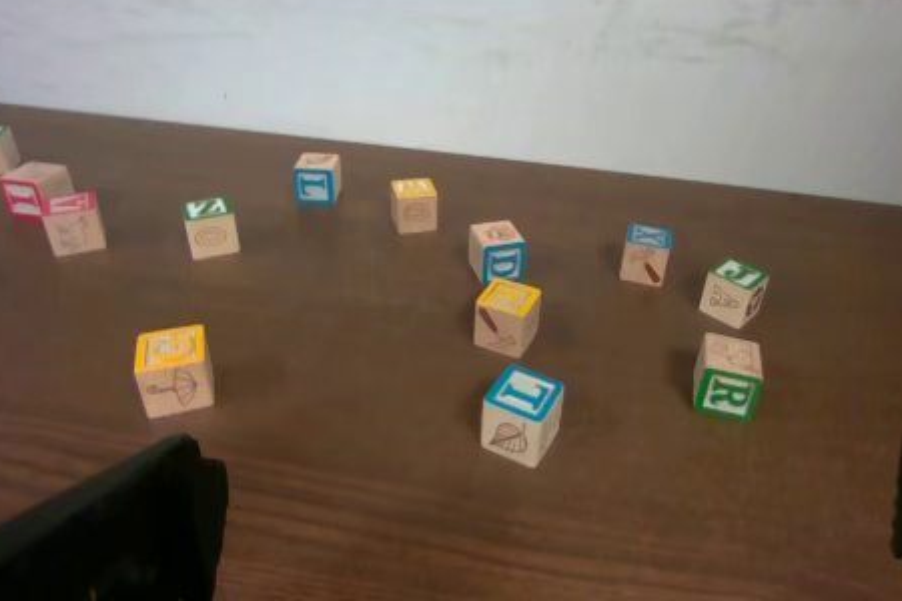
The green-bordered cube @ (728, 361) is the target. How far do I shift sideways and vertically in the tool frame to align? right by 0.107 m and down by 0.134 m
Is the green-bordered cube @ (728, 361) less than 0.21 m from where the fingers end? no
